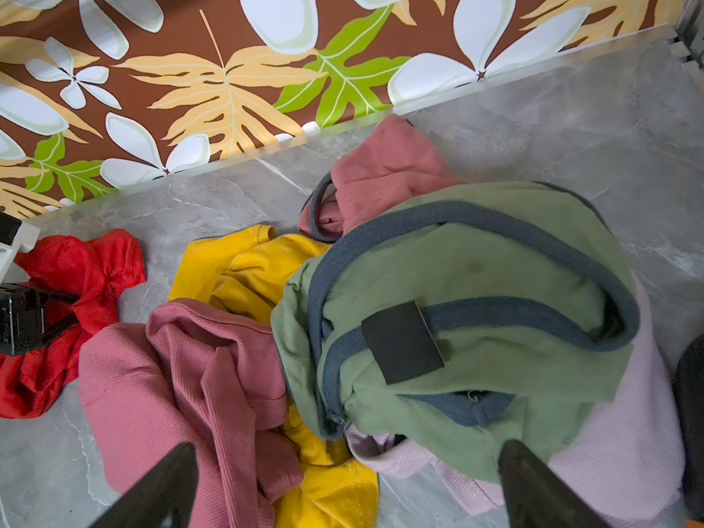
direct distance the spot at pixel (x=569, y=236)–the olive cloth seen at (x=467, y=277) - 65mm.
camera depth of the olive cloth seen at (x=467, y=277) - 204mm.
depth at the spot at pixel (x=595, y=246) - 202mm.
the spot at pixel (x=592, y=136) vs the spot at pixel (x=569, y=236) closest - The spot at pixel (x=569, y=236).
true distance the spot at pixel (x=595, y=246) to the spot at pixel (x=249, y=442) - 238mm.
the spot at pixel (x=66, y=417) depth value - 417mm.
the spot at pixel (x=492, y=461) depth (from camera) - 195mm.
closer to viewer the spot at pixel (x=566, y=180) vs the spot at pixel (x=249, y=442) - The spot at pixel (x=249, y=442).
